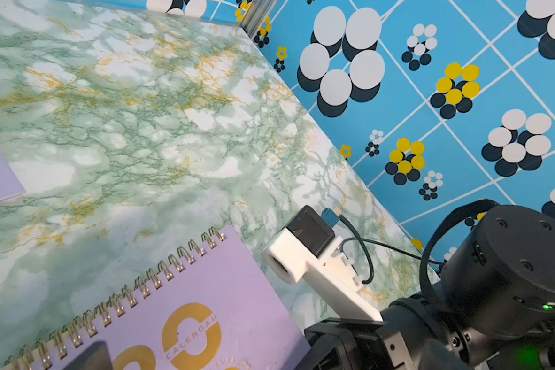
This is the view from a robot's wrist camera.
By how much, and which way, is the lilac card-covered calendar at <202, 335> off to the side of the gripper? 3.6 centimeters to the left
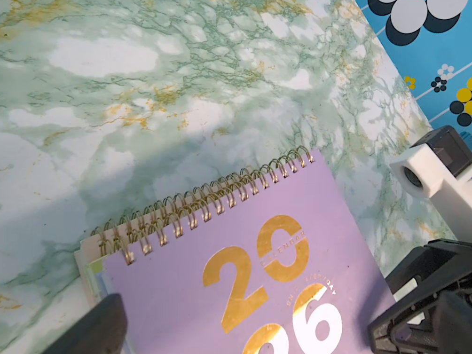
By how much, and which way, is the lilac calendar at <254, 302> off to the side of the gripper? 1.1 centimeters to the left
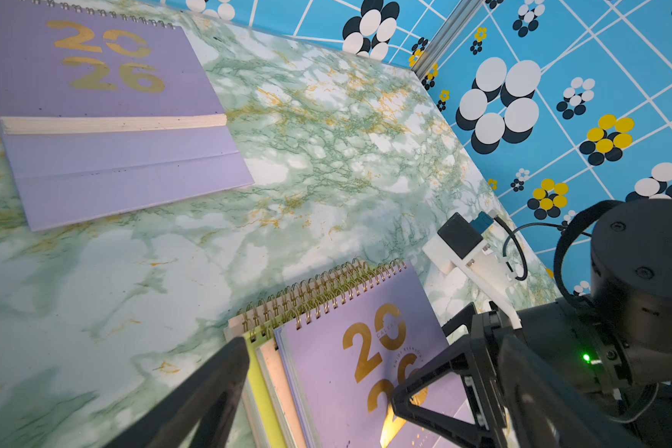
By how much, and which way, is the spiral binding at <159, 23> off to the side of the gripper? 24.4 centimeters to the left
